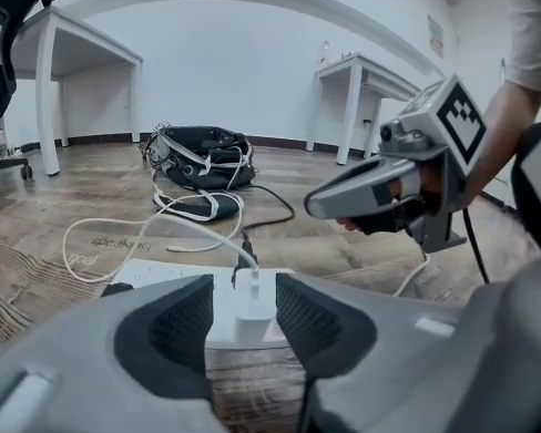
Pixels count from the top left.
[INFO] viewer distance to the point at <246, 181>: 511mm
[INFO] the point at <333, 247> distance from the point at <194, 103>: 1512mm
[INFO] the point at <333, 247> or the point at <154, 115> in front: the point at <333, 247>
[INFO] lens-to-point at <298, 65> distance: 1159mm
